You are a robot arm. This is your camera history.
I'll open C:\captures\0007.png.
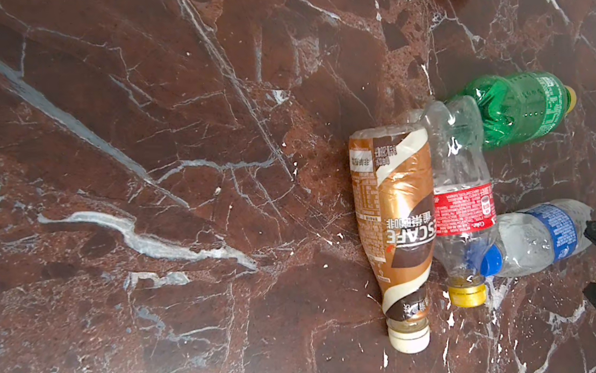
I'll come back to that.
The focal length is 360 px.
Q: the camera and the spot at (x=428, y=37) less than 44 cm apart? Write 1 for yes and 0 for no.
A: 1
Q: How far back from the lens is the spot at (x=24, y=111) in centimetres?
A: 20.2 cm
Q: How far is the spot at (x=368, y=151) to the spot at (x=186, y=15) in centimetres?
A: 14.4 cm
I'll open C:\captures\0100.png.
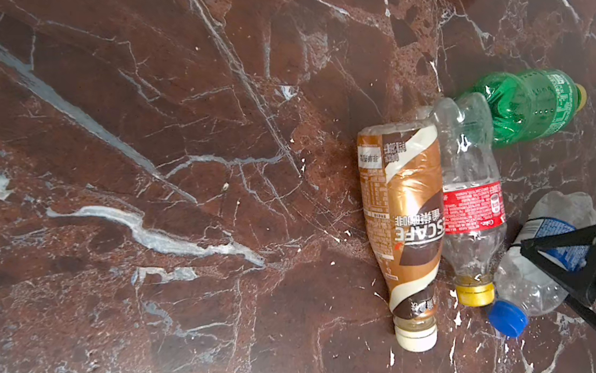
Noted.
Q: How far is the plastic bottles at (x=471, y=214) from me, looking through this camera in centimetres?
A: 26.8 cm
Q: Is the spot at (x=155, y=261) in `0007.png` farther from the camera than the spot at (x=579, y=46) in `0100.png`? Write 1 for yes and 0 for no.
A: 0
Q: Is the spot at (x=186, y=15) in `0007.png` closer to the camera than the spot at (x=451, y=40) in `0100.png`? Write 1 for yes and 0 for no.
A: 1
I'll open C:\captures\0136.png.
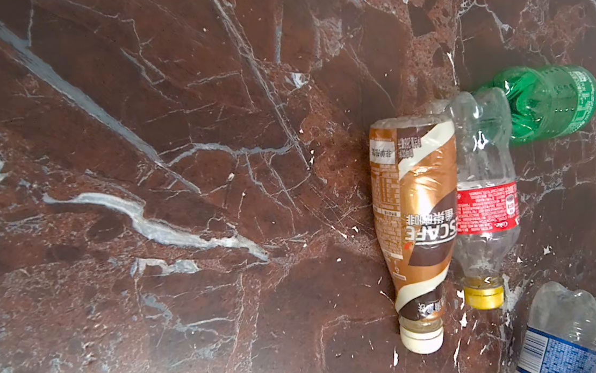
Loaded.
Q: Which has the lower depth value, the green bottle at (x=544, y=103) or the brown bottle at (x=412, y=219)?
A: The brown bottle
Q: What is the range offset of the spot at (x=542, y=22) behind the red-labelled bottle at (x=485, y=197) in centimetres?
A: 12.4 cm
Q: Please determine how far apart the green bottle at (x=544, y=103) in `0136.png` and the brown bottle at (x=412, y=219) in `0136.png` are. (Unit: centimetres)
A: 15.4 cm
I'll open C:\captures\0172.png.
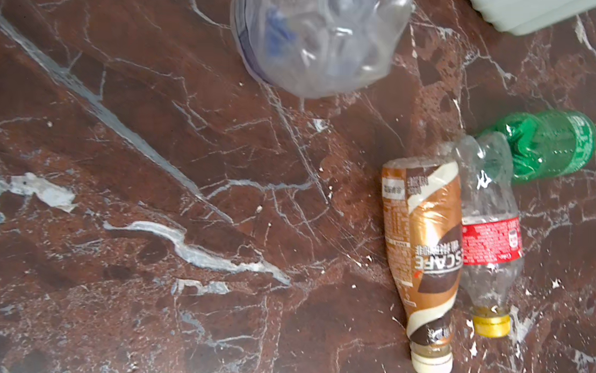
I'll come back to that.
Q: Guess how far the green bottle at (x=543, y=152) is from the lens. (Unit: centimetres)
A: 30.7 cm
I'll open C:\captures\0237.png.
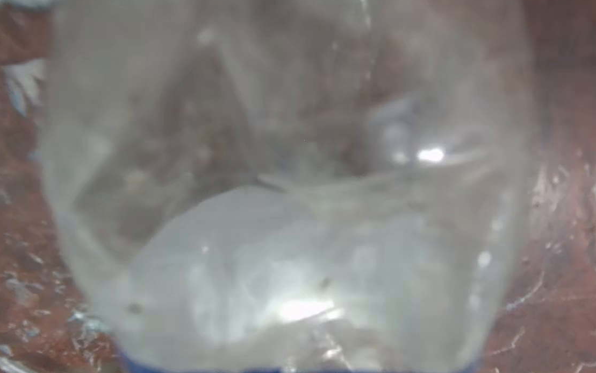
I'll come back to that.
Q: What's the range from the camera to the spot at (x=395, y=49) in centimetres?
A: 7.5 cm
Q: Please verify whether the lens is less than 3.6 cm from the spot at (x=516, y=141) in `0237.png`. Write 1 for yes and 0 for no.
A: 0
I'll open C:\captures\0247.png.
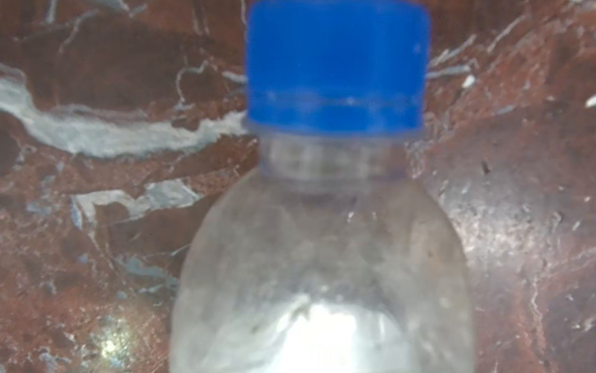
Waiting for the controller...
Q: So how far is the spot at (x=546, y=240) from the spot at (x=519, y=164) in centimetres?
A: 2.5 cm
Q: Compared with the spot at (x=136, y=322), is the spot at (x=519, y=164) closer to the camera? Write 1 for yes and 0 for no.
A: 1
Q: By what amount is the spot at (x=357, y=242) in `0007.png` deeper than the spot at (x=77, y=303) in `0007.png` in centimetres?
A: 8.6 cm
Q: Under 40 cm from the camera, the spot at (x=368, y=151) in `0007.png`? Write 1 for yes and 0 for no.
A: 1
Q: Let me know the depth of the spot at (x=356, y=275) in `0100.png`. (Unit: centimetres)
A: 28.5 cm
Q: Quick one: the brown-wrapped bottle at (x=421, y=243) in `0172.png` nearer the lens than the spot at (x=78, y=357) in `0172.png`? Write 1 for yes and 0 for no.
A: 0
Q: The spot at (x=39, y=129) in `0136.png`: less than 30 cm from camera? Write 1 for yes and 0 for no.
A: 1
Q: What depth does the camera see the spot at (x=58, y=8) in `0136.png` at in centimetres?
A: 19.7 cm
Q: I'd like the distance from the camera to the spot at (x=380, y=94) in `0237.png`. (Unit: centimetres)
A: 7.8 cm
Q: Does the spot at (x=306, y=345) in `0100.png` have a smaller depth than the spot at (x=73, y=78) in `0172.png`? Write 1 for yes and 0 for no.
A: 0
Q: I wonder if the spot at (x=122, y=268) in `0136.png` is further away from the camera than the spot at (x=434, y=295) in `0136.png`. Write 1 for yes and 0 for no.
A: 0
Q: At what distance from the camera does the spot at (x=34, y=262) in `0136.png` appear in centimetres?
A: 18.9 cm
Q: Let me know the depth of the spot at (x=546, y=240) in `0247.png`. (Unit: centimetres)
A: 9.8 cm
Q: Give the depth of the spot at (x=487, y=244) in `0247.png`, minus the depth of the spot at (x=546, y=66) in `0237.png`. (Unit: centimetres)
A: 2.6 cm
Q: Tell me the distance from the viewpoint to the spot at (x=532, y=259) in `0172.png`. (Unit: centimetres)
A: 37.9 cm
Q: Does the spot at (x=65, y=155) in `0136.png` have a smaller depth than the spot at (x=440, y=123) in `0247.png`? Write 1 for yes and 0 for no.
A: 0
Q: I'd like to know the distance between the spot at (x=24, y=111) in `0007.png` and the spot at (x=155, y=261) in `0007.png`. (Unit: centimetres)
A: 10.2 cm
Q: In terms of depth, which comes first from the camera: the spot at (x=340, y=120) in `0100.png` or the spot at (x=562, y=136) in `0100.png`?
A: The spot at (x=340, y=120) in `0100.png`
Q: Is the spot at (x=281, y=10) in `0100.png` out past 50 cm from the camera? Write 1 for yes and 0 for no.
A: 0
